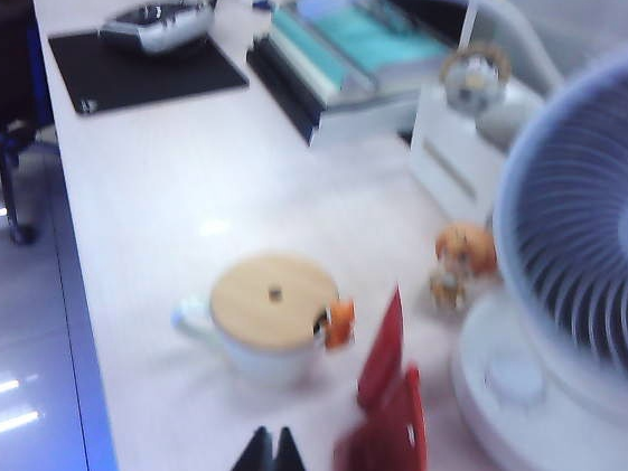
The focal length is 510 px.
Is the point at column 61, row 13 further back in the scene than the point at column 120, row 205? Write 1 for yes and 0 for no.

1

What is the depth value of the point at column 41, row 110 (inches)? Leave out the unit.

59.6

What distance separates the point at column 61, row 13 from the point at column 274, row 239 (inches)? Leave out the unit.

31.4

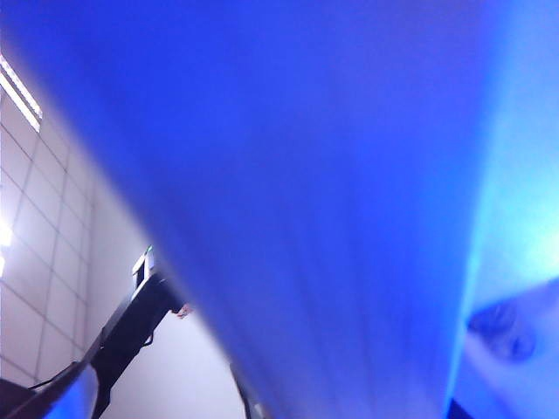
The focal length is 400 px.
Is the point at column 124, row 254 further back in the scene than the point at column 7, row 140? Write 1 for yes and 0 for no.

1

What is the depth value of the point at column 140, row 273 (inches)? Leave out the unit.

20.0

What distance separates the point at column 140, row 273 from the point at column 7, row 140 (inches)? Leave out the unit.

167.1

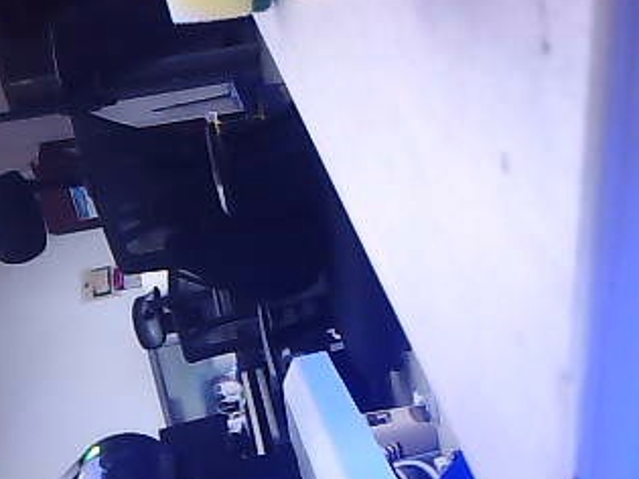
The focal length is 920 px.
Is the point at column 138, row 437 further back in the scene than the point at column 615, row 362? Write 1 for yes and 0 for no.

1

What is the depth value of the point at column 581, row 443 (inches)? Leave out the unit.

4.0

What distance separates the point at column 337, row 429 from the point at column 615, row 362 (inches)? Leave out the unit.

14.2

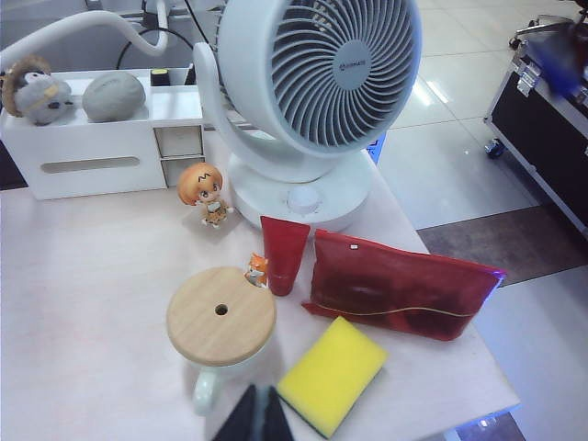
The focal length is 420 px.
Is the point at column 288, row 50 further back in the scene than the point at column 568, row 197? Write 1 for yes and 0 for no.

0

What is the depth value of the point at column 91, row 258 (inches)? Leave out the unit.

20.7

What distance separates the point at column 568, row 197 from the point at column 151, row 208 (inches)? Leave out the unit.

61.4

